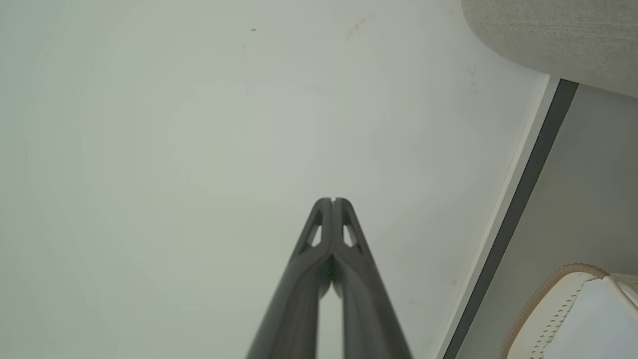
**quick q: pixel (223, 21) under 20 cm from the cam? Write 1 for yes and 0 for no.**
0

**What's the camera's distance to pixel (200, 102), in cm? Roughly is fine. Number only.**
54

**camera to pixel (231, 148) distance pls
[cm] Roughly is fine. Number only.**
58

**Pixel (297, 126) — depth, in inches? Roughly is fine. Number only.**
22

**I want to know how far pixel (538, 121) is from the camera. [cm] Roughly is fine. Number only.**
56

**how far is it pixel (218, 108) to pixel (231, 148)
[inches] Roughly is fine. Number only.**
3

